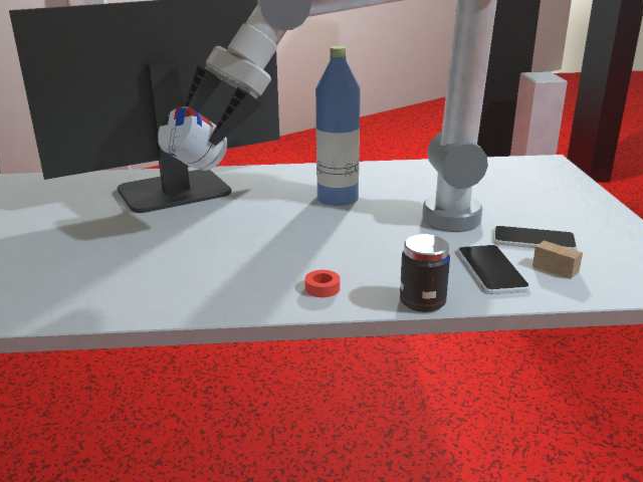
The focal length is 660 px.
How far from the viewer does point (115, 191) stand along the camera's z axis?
56.72 inches

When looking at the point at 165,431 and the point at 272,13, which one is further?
the point at 165,431

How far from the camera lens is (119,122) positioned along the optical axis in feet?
4.316

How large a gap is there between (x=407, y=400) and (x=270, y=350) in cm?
46.1

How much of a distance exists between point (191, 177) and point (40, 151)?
0.335 meters

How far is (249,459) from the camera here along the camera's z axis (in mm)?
1633

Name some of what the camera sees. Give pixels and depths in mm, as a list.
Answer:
- bottle [338,132]: 1285 mm
- box [557,259]: 1078 mm
- phone [532,237]: 1194 mm

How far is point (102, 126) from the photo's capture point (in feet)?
4.277

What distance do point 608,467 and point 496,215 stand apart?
29.82 inches

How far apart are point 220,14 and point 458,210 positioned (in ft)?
2.036

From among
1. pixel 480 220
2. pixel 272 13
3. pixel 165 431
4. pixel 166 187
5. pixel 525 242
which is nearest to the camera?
pixel 272 13

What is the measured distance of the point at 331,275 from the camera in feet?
3.451

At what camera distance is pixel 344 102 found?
126.1 centimetres

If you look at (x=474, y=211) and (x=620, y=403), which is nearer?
(x=474, y=211)

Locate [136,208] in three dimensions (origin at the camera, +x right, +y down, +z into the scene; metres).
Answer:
(-0.377, -0.066, 1.329)

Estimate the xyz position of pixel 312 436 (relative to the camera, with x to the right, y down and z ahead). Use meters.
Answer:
(-0.022, 0.508, 1.705)

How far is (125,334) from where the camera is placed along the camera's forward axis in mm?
949

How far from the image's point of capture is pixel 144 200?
1366 mm
